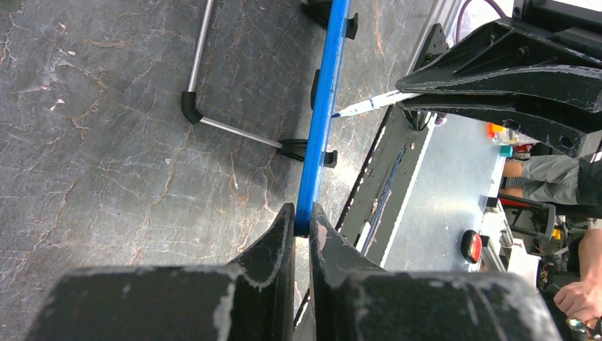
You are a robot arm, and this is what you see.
Query: From this vantage point, how far off is the marker at (394, 96)? Report lengths in centimetres. Answer in JSON.
Result: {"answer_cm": 23.3}
Query: How far laterally do the gripper fingers have to travel to be aligned with the marker at (394, 96)? Report lengths in centimetres. Answer in JSON. Count right as positive.
Result: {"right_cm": 7.0}
